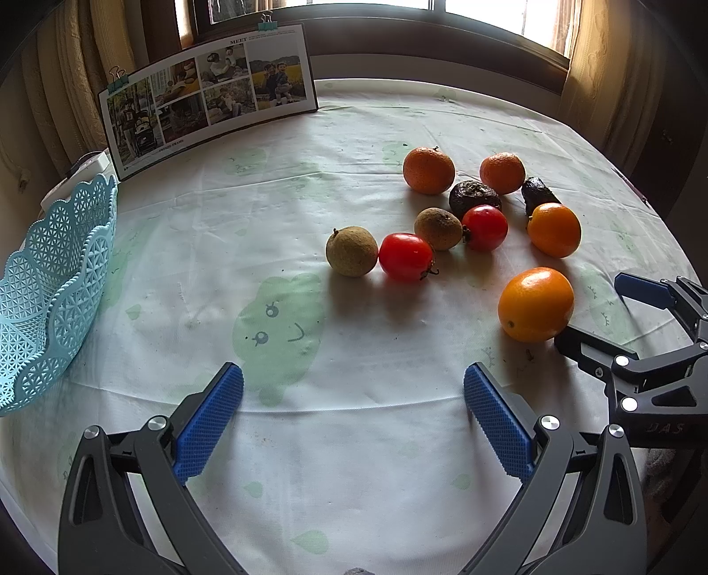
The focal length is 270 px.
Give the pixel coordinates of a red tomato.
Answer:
(405, 257)

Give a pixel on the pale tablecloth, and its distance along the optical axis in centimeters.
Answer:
(221, 248), 15.9 centimeters

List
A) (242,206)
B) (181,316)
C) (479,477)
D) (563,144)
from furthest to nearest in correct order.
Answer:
(563,144) → (242,206) → (181,316) → (479,477)

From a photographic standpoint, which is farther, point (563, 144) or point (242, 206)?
point (563, 144)

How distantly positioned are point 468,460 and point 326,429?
0.061 m

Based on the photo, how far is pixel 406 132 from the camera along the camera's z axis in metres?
0.260

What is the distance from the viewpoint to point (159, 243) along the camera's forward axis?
0.542 ft

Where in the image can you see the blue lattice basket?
[49, 283]

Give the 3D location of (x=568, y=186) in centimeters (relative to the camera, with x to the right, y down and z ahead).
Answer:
(24.6, -11.7, 21.9)

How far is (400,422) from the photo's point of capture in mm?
102

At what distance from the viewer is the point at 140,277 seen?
14.6 cm

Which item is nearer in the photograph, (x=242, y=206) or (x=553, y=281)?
(x=553, y=281)

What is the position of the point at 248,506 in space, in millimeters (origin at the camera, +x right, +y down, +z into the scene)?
(-42, 88, 78)

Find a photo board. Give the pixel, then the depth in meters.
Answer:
(208, 97), 0.243 meters

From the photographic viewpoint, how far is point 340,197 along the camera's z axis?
0.610 ft

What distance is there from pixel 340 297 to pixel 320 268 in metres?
0.022

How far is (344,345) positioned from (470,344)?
0.201 ft

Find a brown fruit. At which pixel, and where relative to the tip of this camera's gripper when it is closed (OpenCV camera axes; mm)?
(352, 251), offset (1, -53, -1)

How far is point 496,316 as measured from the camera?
13.0 cm

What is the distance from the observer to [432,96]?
36.0 centimetres

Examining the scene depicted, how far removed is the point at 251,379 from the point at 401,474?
76mm

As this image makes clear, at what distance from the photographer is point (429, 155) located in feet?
0.556
